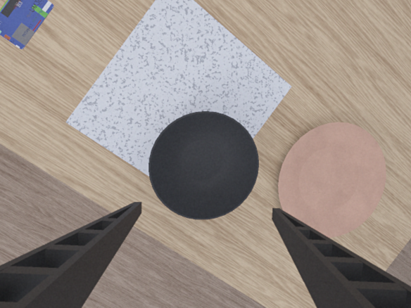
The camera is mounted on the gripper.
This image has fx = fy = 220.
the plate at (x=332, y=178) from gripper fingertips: 0.42 m.
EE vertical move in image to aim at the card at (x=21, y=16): Up.
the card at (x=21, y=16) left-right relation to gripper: Left.
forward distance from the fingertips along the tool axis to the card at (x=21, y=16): 0.23 m.
